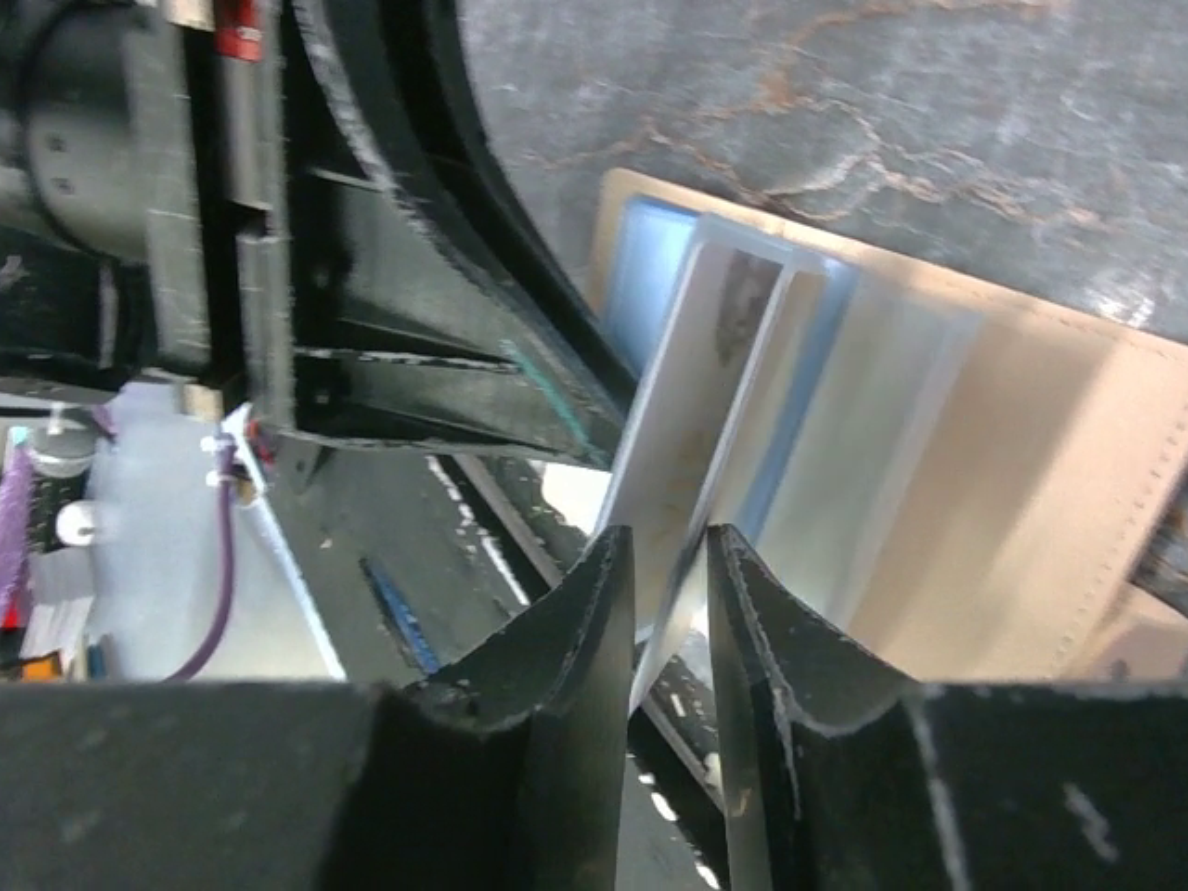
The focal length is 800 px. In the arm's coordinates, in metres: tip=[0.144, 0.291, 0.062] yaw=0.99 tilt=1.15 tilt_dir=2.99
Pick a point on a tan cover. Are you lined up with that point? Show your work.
Tan cover: at (1083, 400)
Spot straight below the gripper: (816, 537)
Gap right in the picture: about 0.058 m
Gap up in the picture: about 0.025 m
Picture right, in the arm's axes = (cos(yaw), sin(yaw)) = (cos(0.99), sin(0.99)) = (0.549, 0.836)
Picture up, in the arm's axes = (-sin(yaw), cos(yaw)) = (-0.836, 0.549)
Move = gap right * picture right + gap up * picture up = 0.058 * (0.549, 0.836) + 0.025 * (-0.836, 0.549) = (0.011, 0.062) m
Goal = tip + move = (0.144, 0.291) + (0.011, 0.062) = (0.155, 0.353) m
Length of the move = sqrt(0.011^2 + 0.062^2) = 0.063 m
Lined up (within 0.02 m)? 0.063 >= 0.02, so no
